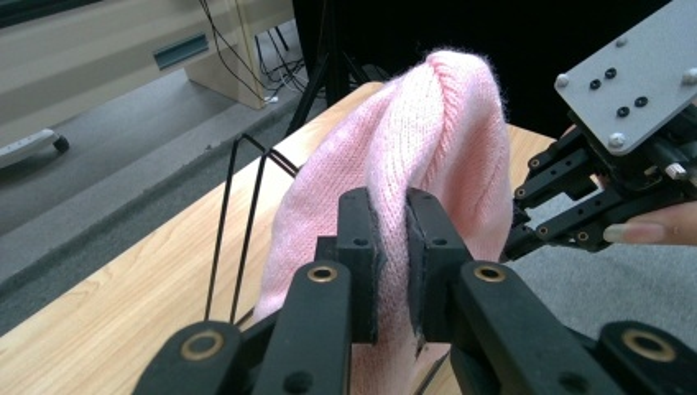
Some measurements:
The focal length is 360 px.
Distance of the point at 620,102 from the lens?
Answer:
16 cm
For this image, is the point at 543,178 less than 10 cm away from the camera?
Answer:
no
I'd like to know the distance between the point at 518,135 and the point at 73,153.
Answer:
169 cm
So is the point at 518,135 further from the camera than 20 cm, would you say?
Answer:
yes
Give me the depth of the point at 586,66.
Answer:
17 cm
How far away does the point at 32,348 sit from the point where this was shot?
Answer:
31 cm
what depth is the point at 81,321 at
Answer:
33 cm
